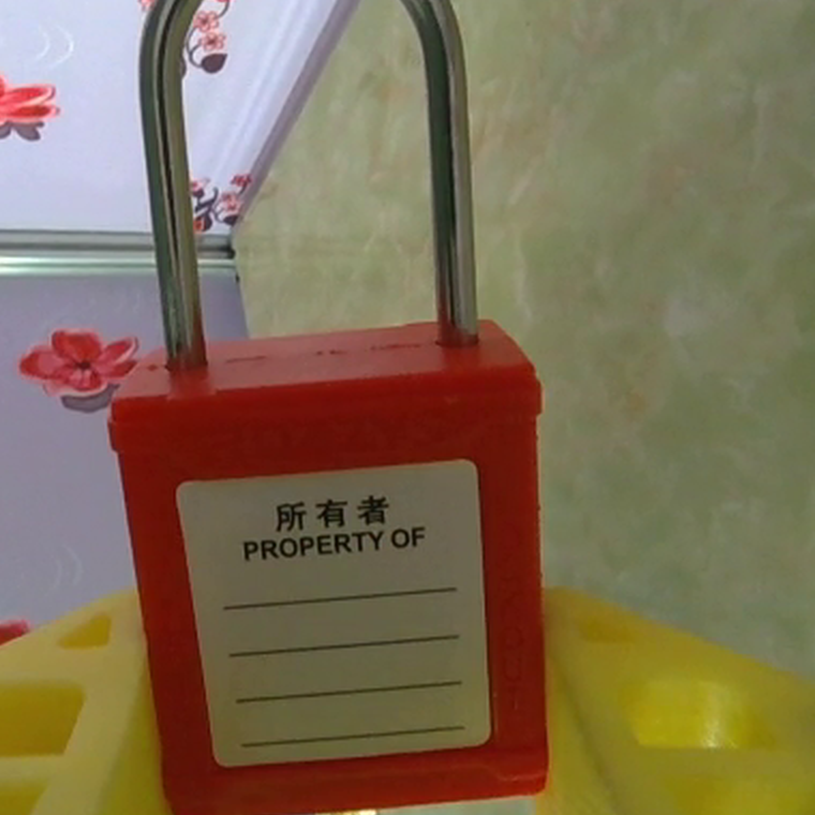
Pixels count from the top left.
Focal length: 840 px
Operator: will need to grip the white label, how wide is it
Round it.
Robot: 3 cm
